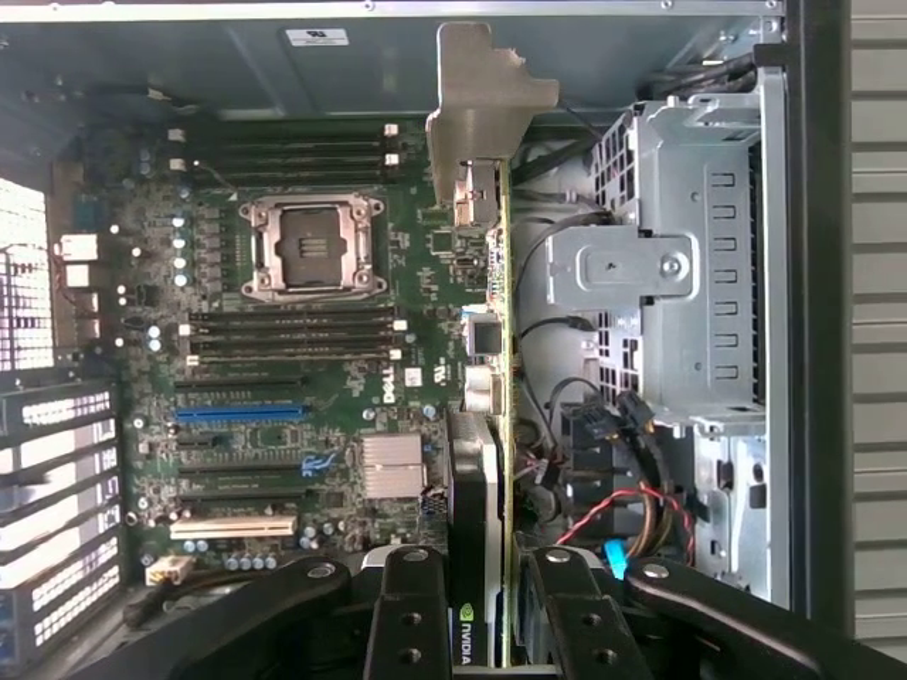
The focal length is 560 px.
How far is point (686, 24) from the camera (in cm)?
27.9
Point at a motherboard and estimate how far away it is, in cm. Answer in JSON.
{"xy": [291, 279], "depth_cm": 39.6}
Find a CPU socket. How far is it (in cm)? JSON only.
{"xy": [309, 237], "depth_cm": 39.6}
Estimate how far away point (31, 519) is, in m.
0.309
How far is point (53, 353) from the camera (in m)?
0.358
